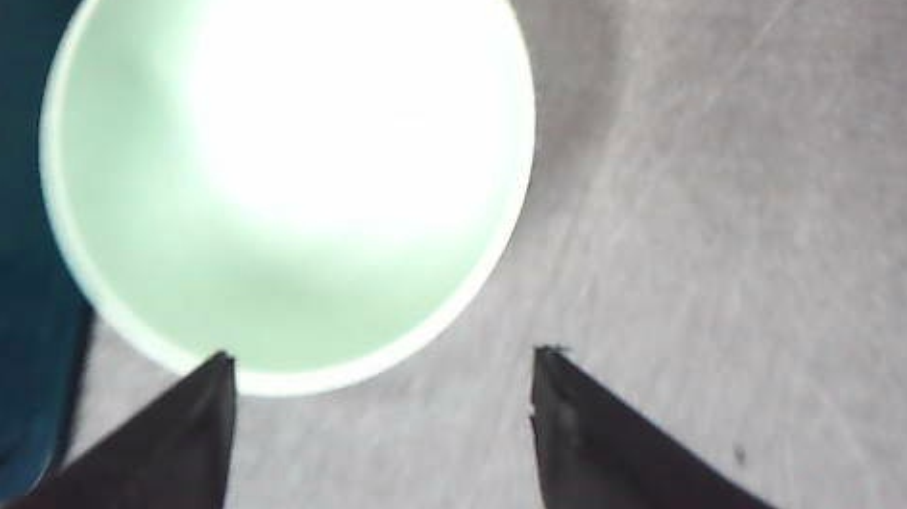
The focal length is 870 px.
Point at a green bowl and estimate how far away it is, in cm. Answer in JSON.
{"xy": [289, 139], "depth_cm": 28.9}
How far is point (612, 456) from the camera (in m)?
0.092
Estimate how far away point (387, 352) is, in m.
0.219
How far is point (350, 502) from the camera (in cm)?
27.2
